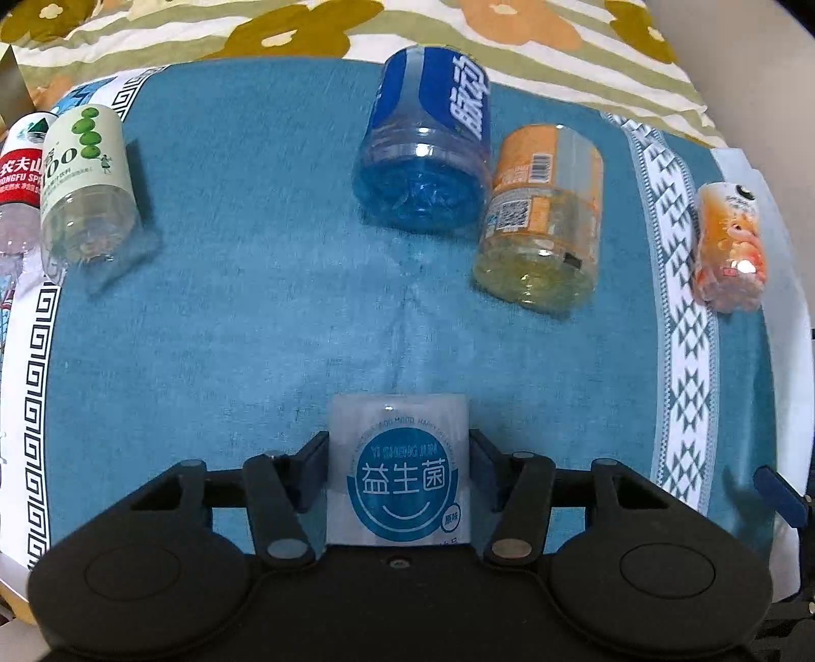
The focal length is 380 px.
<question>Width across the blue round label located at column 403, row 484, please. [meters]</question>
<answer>0.037 m</answer>
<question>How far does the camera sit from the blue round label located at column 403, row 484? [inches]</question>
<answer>4.6 in</answer>
